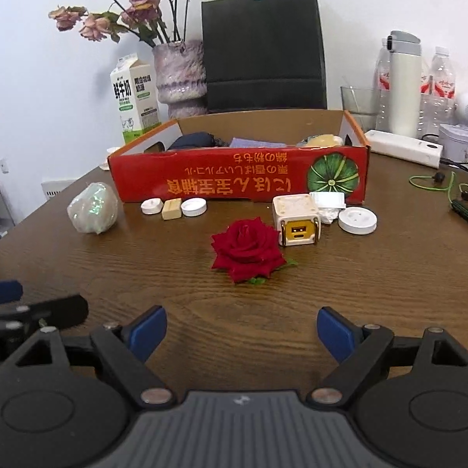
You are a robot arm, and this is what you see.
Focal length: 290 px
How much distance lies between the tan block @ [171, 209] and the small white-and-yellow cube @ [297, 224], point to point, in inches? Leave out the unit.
6.0
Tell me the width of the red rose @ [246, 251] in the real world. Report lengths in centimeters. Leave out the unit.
5.6
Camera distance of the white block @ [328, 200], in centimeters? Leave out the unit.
27.8
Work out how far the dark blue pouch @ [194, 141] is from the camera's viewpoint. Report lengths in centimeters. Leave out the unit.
45.9
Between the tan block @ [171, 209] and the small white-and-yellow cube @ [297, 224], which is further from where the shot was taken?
tan block
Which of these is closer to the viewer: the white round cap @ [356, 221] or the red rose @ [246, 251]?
red rose
